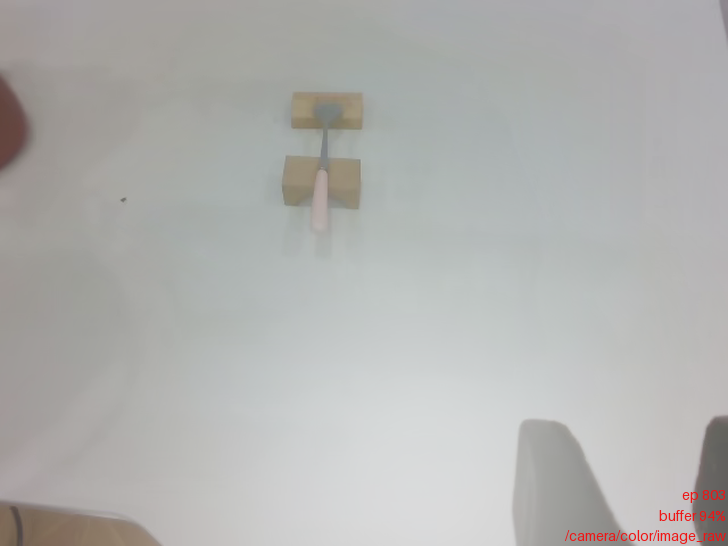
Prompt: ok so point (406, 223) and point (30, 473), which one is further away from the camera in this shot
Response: point (406, 223)

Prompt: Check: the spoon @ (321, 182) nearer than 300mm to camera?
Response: no

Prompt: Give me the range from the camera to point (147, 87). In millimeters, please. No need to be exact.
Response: 618mm

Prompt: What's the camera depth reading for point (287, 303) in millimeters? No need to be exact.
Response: 522mm

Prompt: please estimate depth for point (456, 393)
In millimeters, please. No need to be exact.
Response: 489mm

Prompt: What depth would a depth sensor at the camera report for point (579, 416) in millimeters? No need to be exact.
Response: 482mm

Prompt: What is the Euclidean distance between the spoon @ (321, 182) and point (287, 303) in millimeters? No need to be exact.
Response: 97mm

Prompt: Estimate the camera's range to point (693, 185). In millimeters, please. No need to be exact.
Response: 578mm

